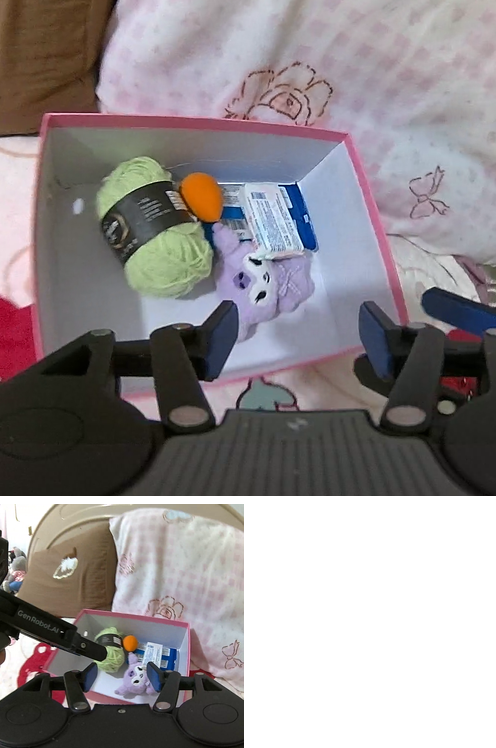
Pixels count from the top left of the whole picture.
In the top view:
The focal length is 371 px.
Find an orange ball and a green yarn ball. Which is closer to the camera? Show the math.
Orange ball: pixel (202, 196), depth ≈ 31.8 cm
Green yarn ball: pixel (157, 229), depth ≈ 26.6 cm
Depths: 26.6 < 31.8
Answer: green yarn ball
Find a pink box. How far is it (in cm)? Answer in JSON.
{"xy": [364, 196], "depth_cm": 34.7}
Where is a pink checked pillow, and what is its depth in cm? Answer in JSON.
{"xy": [365, 41], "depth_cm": 31.5}
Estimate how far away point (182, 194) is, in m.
0.319
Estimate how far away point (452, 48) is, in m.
0.321
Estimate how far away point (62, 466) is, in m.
0.039
